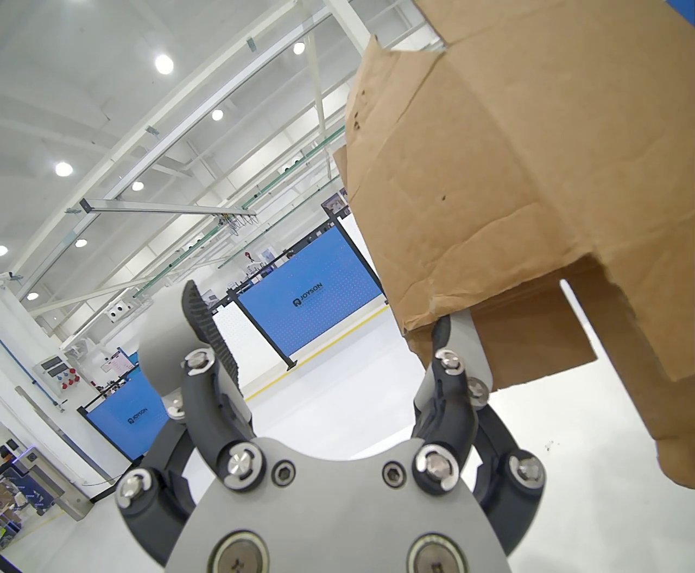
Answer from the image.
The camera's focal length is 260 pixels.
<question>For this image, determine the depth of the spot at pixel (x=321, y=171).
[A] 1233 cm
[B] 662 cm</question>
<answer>B</answer>
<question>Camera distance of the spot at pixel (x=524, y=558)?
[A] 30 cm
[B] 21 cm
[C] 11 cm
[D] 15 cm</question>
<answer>B</answer>
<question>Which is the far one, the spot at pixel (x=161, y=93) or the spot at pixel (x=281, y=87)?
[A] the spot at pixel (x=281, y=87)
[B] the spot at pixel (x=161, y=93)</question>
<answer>A</answer>
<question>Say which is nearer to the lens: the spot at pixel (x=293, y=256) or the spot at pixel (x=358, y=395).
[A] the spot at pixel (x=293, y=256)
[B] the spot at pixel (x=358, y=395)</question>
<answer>B</answer>
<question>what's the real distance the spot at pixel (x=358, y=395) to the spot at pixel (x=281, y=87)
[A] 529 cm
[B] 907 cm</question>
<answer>A</answer>
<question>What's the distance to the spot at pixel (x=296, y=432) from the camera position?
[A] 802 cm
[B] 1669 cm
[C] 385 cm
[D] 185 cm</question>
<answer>D</answer>
